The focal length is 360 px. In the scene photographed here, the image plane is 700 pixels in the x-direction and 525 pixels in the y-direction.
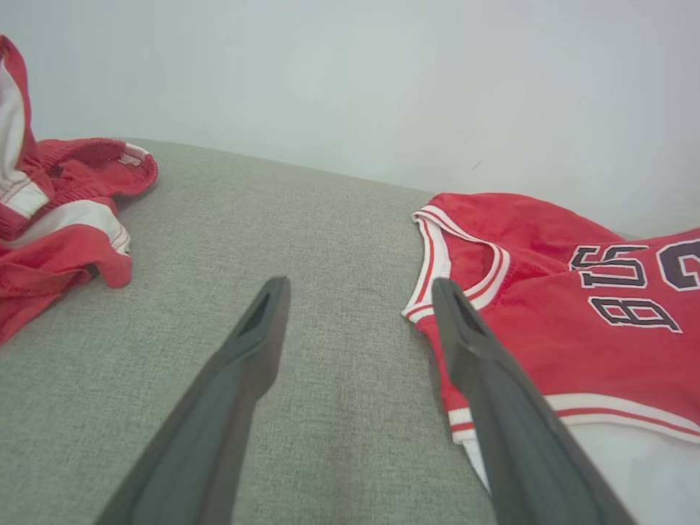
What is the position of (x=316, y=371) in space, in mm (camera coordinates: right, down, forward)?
(-19, 62, 196)

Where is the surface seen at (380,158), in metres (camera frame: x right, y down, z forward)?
(0.054, -0.182, 0.625)

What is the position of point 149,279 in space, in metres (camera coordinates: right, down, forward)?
(-0.131, 0.011, 0.226)

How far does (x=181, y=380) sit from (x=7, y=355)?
0.090m

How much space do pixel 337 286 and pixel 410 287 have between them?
5.6 centimetres

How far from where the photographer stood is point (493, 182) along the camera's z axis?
0.647m

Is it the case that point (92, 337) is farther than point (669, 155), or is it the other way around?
point (669, 155)

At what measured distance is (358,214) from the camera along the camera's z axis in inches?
13.63

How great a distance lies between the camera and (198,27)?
52.1 cm

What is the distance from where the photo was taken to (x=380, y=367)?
206 mm

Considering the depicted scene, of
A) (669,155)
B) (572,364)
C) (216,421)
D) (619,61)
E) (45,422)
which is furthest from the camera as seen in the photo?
(669,155)

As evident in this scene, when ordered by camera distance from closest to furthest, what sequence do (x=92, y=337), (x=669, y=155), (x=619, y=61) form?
(x=92, y=337) < (x=619, y=61) < (x=669, y=155)

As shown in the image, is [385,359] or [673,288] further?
[673,288]

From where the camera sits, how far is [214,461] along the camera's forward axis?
5.9 centimetres

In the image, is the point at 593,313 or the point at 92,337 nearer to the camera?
the point at 92,337

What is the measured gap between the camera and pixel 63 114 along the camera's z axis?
0.580 meters

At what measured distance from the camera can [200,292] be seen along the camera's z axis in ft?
0.740

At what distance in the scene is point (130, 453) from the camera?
149 mm

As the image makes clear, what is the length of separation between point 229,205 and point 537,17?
0.527 meters

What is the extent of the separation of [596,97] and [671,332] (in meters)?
0.498

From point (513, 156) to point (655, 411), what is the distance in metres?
0.522

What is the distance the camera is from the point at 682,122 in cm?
58.6

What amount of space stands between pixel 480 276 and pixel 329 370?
149 millimetres
